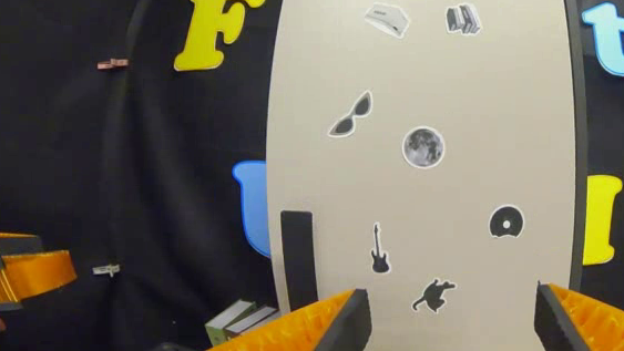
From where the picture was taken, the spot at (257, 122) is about 100cm away.
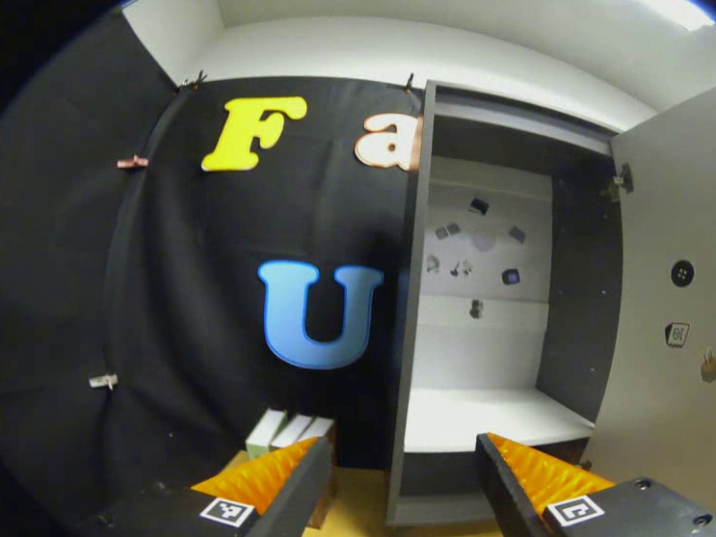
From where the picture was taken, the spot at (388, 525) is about 34cm away.
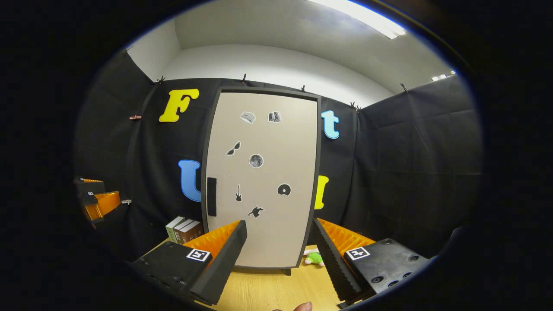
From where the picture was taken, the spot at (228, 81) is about 92cm away.
